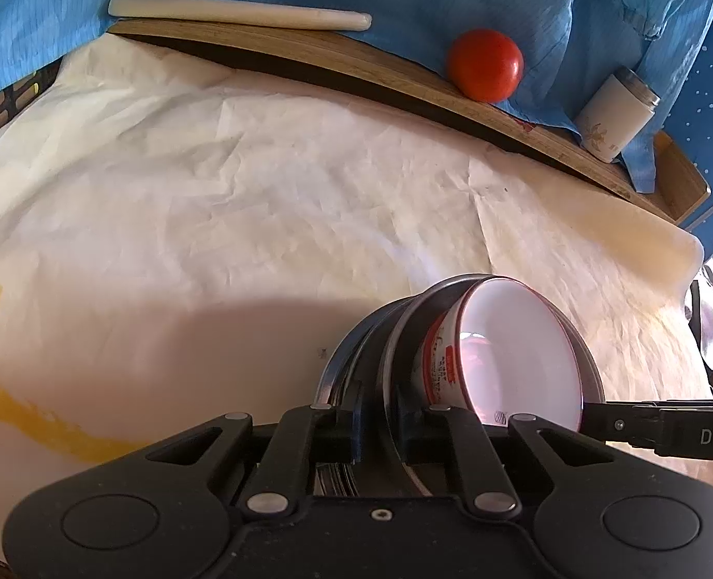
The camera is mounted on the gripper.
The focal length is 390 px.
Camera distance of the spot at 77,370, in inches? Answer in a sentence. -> The estimated depth of the spot at 77,370 from the camera is 5.6in.
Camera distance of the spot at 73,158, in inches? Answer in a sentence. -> The estimated depth of the spot at 73,158 from the camera is 8.1in.
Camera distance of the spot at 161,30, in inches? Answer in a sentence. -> The estimated depth of the spot at 161,30 from the camera is 9.4in.
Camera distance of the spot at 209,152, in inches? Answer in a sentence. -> The estimated depth of the spot at 209,152 from the camera is 10.1in.
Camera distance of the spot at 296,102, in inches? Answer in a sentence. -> The estimated depth of the spot at 296,102 from the camera is 12.2in.
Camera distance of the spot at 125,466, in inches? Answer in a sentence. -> The estimated depth of the spot at 125,466 from the camera is 2.5in.
